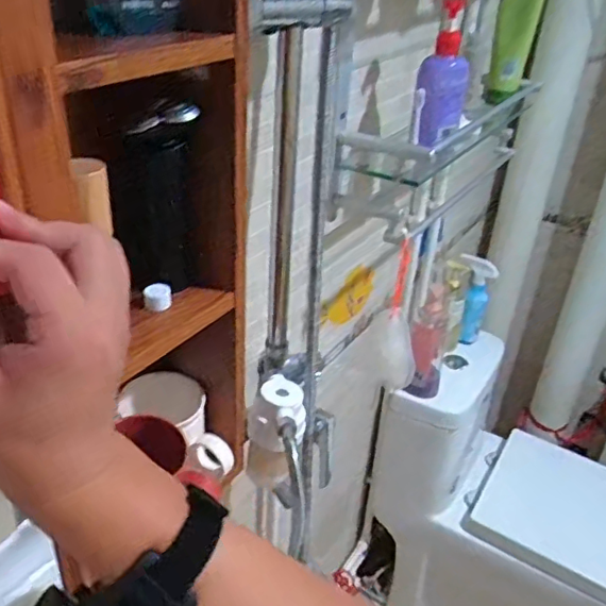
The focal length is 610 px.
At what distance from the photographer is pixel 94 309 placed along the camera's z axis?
270 millimetres

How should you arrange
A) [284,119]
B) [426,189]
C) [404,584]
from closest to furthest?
[284,119] < [426,189] < [404,584]

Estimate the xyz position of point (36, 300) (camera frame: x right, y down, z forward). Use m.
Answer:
(-0.113, -0.001, 0.252)

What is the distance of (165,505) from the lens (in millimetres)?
290

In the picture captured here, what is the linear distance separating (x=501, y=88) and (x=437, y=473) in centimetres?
86.6

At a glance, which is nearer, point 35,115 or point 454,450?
point 35,115

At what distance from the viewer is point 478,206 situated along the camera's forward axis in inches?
58.09

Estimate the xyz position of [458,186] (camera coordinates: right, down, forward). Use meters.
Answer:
(0.297, -0.223, 1.197)

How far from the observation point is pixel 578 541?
1.347 metres

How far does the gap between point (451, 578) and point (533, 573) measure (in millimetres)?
233

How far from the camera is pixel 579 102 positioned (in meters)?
1.412

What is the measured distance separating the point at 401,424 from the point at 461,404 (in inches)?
5.87

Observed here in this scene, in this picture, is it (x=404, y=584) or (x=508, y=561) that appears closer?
(x=508, y=561)

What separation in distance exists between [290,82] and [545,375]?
4.994 ft

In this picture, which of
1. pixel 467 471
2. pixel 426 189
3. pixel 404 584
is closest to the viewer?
pixel 426 189

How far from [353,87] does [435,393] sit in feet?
2.553

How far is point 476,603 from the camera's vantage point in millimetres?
1556

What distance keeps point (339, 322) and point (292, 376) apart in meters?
0.324

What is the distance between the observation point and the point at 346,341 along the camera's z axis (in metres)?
1.132

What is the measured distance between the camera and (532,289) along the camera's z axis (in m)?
1.707

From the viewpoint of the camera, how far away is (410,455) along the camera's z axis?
145.3 cm

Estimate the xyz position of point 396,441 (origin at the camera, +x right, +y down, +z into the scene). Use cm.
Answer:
(21.6, 32.5, 144.7)

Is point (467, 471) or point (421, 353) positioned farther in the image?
point (467, 471)
